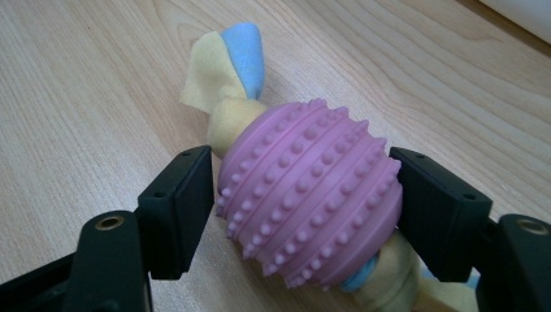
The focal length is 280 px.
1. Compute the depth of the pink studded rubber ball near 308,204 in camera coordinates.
6.5 centimeters
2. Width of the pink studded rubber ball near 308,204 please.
4.5 centimeters
